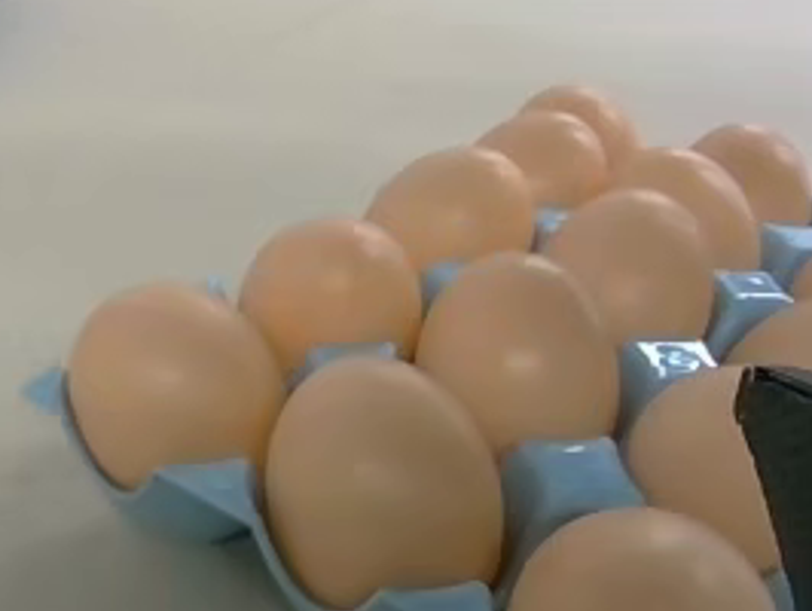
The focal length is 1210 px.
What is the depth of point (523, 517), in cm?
19.2
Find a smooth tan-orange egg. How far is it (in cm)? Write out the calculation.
Location: (172, 377)
Edge pixels: (72, 402), (272, 357)
Apparent size = √((272 − 72)² + (402 − 357)²) = 205 px
Physical size ≈ 3.5 cm
Distance from the camera = focal length × physical size ÷ apparent size = 1210 × 3.5 ÷ 205 = 20.7 cm
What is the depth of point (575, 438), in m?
0.206
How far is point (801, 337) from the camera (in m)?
0.222
